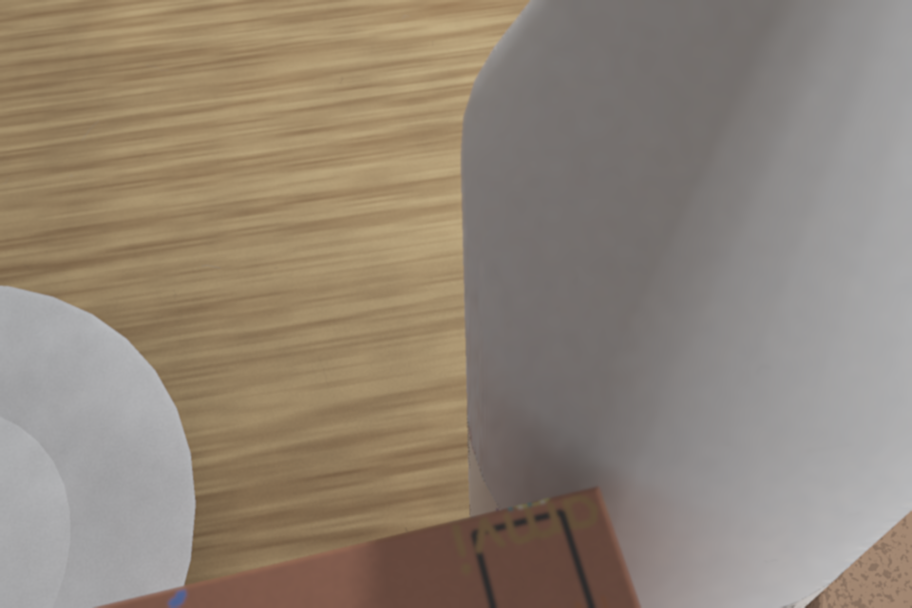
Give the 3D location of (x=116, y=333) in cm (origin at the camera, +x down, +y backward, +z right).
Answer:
(1.2, -36.2, -13.6)

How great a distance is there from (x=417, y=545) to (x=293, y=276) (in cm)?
29.3

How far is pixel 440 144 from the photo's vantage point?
440 millimetres

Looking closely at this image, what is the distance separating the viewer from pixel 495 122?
116mm

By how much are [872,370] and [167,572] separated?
27.1 centimetres

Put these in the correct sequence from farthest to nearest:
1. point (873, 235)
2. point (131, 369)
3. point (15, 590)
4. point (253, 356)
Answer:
point (253, 356), point (131, 369), point (15, 590), point (873, 235)

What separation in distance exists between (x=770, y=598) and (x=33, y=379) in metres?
0.304

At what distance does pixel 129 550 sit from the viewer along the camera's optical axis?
1.048 ft

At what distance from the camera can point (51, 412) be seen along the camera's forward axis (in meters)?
0.355

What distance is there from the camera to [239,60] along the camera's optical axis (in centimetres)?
47.6

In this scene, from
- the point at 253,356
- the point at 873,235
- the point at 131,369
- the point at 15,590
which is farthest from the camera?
the point at 253,356

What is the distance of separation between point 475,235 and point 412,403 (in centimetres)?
24.8

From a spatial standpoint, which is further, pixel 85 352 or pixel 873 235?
pixel 85 352

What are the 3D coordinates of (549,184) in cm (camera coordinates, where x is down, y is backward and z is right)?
(-1.4, -10.5, 1.1)

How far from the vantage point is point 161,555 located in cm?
31.4

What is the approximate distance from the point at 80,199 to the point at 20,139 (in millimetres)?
55

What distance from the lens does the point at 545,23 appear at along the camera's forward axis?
0.109m

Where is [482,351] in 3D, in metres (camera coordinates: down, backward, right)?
(0.007, -0.140, 0.004)

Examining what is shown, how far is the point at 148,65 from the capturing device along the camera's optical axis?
0.476 meters

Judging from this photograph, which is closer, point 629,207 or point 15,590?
point 629,207

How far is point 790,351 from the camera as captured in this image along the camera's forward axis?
95 mm

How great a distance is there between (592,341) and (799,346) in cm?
2.3
